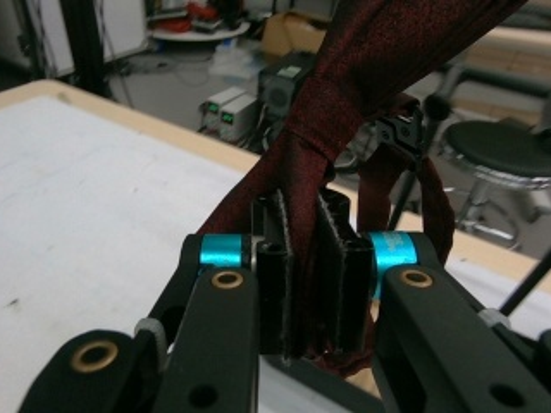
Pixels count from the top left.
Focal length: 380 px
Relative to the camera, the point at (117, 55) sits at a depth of 2180 mm.
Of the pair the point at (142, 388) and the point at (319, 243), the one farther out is the point at (319, 243).
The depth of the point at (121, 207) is 363 mm.
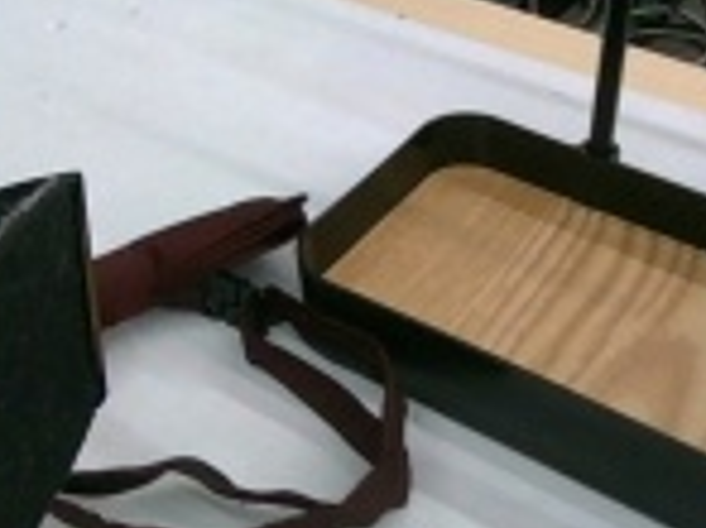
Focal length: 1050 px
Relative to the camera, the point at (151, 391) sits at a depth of 296 mm.
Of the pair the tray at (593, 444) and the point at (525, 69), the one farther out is the point at (525, 69).
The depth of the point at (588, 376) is 286 mm.
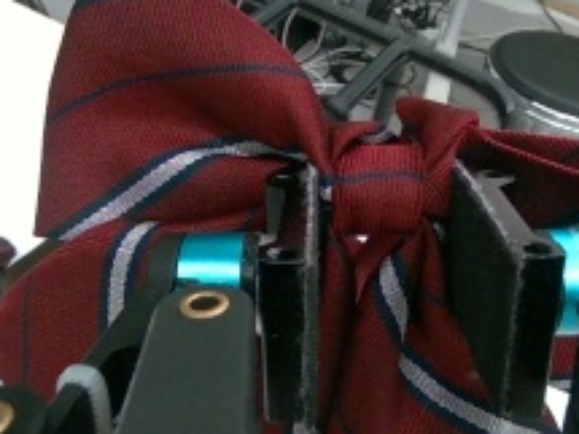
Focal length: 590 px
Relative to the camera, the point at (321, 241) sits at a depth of 94 mm.
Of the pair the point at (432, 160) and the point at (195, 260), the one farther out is the point at (432, 160).
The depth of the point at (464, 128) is 104 mm.
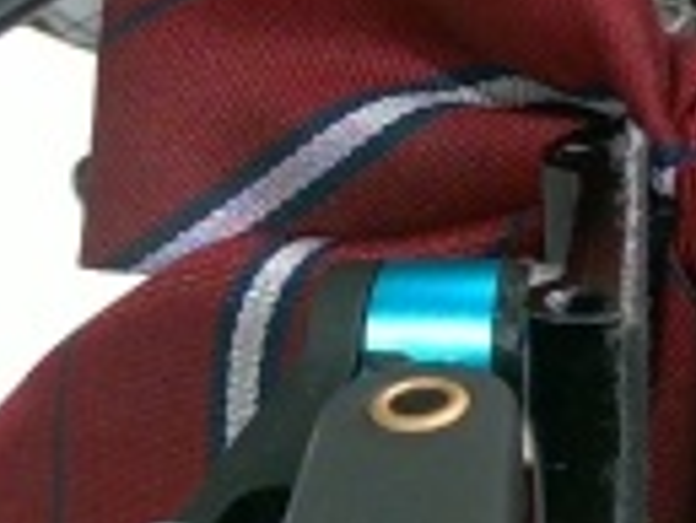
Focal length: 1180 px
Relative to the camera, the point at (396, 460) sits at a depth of 66 mm.
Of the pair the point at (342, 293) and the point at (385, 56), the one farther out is the point at (385, 56).
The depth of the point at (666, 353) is 93 mm.
